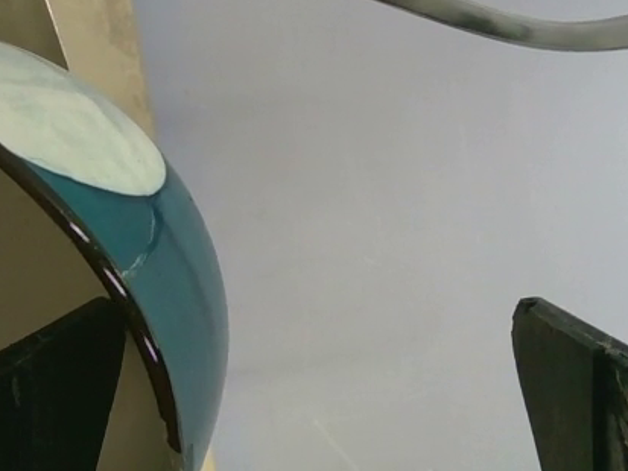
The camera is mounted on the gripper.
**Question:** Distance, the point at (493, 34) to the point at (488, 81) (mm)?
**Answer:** Straight line: 294 mm.

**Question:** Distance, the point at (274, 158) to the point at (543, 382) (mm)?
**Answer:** Straight line: 423 mm.

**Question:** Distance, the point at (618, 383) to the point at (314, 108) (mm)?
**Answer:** Straight line: 451 mm.

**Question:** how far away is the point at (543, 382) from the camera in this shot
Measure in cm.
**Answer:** Looks like 12.9 cm.

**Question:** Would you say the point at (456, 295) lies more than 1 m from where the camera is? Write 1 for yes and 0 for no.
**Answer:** 0

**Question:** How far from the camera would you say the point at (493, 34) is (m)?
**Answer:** 0.226 m from the camera.

